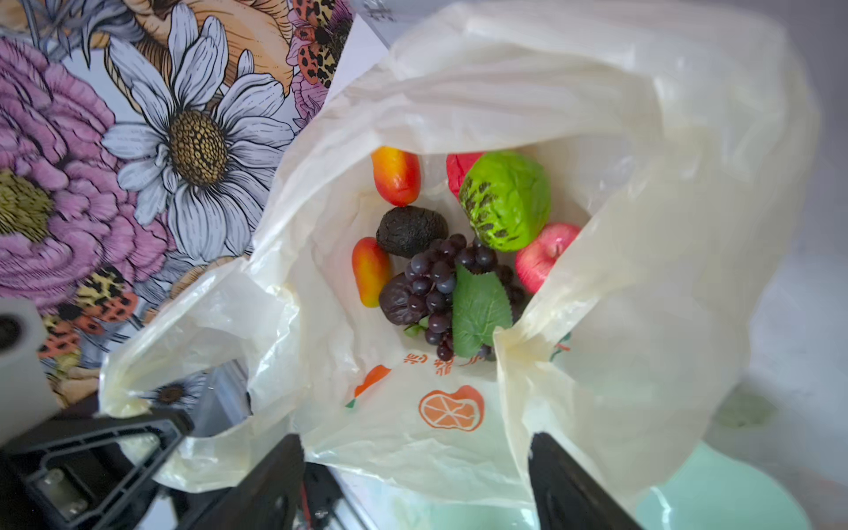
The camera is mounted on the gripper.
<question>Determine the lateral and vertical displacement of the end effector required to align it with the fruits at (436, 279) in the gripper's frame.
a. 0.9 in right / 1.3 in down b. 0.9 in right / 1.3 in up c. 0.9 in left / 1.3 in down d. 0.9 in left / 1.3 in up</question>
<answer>a.</answer>
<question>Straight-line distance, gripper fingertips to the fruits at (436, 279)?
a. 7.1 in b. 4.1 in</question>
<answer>a.</answer>
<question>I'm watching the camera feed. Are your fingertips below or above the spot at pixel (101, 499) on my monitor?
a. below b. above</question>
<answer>b.</answer>
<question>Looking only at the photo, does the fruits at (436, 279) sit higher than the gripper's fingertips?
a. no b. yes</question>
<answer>b.</answer>
